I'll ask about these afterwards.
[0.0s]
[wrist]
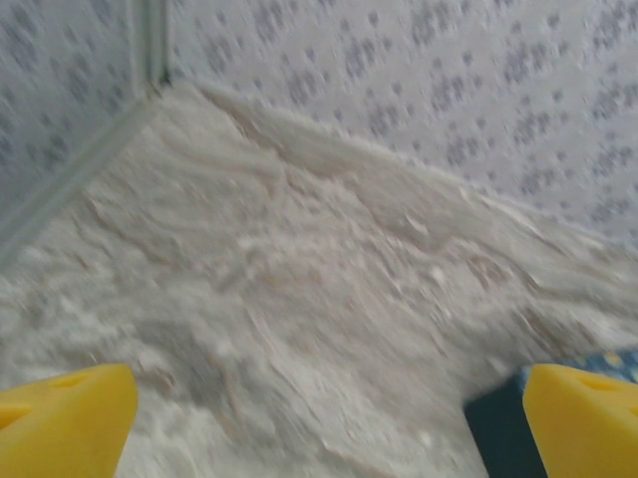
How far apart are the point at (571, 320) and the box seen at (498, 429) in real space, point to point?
0.215 m
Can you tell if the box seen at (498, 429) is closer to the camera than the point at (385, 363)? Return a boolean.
true
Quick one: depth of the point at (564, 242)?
0.529 m
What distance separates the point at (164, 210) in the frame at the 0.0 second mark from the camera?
0.377 m
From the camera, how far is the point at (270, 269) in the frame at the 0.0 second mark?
0.370 m
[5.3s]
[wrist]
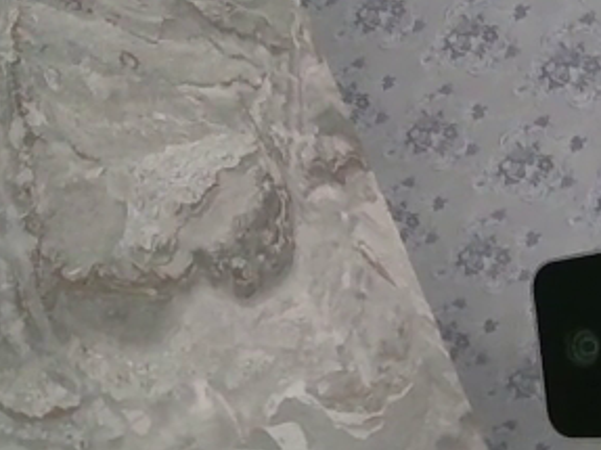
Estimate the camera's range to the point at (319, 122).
0.629 m
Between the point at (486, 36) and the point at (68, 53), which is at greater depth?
the point at (486, 36)
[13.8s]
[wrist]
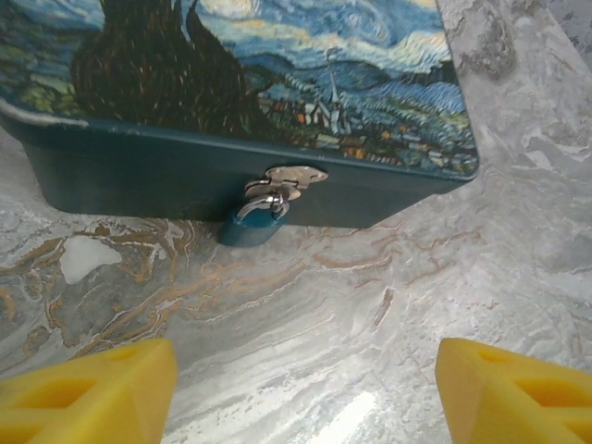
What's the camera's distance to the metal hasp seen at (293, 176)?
0.126 m
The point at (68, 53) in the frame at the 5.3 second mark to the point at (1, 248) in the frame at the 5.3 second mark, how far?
0.127 m
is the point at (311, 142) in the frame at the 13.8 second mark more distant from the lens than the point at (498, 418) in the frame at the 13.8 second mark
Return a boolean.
true
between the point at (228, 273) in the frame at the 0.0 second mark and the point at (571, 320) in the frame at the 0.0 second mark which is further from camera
the point at (571, 320) in the frame at the 0.0 second mark
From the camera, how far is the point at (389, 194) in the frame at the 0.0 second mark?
0.486 m
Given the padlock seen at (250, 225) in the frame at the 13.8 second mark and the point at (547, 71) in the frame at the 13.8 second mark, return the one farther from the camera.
the point at (547, 71) in the frame at the 13.8 second mark
